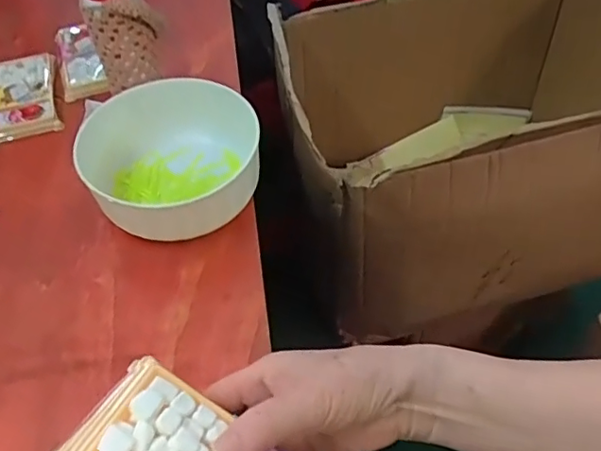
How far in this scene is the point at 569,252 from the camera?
0.826 metres

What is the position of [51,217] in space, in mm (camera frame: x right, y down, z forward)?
(-238, -7, 551)

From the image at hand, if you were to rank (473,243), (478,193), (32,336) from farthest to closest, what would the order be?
(473,243) > (478,193) > (32,336)

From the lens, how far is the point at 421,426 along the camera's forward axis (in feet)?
1.111

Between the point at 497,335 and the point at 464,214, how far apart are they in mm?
658

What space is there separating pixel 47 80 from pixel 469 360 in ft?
1.827

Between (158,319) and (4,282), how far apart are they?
15.1 centimetres

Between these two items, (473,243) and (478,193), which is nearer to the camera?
(478,193)

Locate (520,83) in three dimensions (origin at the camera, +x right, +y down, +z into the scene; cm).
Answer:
(44.3, -28.5, 117.1)

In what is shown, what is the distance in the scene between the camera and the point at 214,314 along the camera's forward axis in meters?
0.471

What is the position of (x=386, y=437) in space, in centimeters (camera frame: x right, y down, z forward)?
(5.2, 12.8, 34.0)

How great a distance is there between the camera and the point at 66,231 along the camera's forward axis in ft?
1.762

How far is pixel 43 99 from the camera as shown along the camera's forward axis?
640mm

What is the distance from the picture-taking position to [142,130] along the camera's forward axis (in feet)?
1.854

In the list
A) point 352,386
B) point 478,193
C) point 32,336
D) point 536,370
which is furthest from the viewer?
point 478,193

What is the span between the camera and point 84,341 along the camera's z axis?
457mm

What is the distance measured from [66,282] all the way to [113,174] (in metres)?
0.121

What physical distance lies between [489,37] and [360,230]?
56.6 centimetres

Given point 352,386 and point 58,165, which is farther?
point 58,165

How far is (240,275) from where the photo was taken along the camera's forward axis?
49.0cm

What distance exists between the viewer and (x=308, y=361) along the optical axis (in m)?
0.334

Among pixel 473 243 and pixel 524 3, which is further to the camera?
pixel 524 3

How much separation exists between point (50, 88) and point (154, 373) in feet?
1.508
